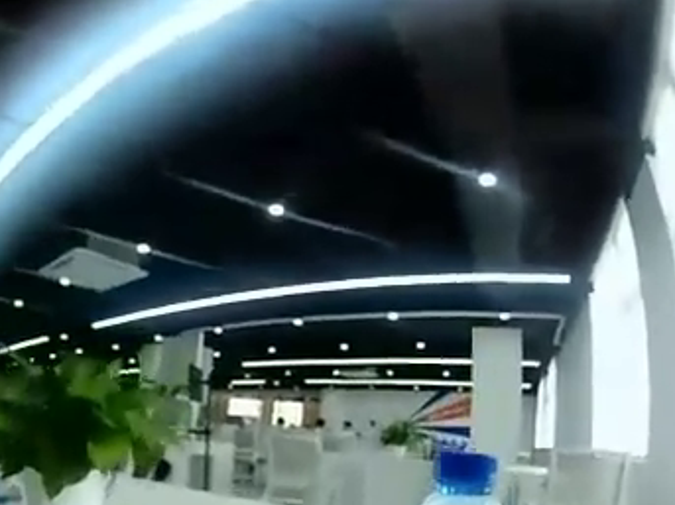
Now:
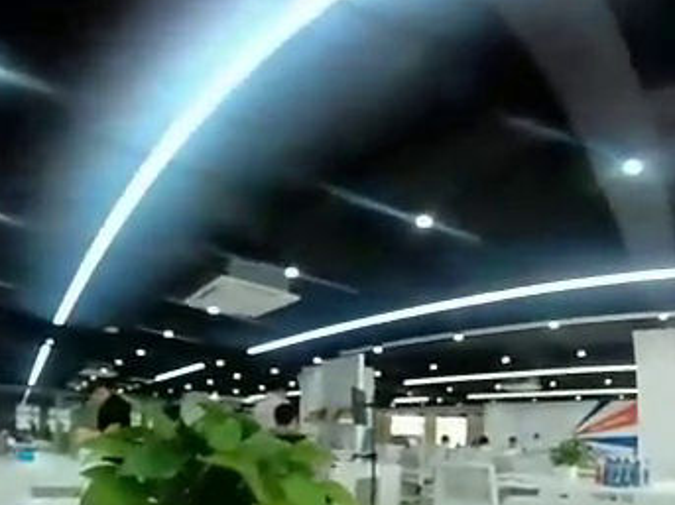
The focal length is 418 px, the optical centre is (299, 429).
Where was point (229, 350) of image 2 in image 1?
[74, 324]
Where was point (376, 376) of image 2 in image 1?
[215, 356]
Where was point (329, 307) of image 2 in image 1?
[177, 285]
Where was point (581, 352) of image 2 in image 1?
[420, 344]
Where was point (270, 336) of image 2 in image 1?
[116, 311]
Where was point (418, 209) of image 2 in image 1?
[275, 200]
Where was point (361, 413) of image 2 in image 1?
[197, 390]
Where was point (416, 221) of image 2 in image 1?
[271, 210]
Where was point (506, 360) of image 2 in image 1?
[345, 347]
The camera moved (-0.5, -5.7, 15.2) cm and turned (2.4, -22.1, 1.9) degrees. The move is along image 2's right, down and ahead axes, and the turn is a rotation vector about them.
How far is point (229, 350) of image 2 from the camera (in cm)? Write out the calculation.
Same point in image 1: (74, 324)
Lens distortion: too large to triangulate
Depth ~ 519.3 cm
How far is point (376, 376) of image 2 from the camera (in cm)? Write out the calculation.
Same point in image 1: (215, 356)
Lens distortion: small
With the camera's turn undone = (215, 356) rotated by (-2.4, 22.1, -1.9) degrees = (376, 374)
Disparity in y = 374 - 376 = -2 px, too small to triangulate
Depth ~ 509.9 cm
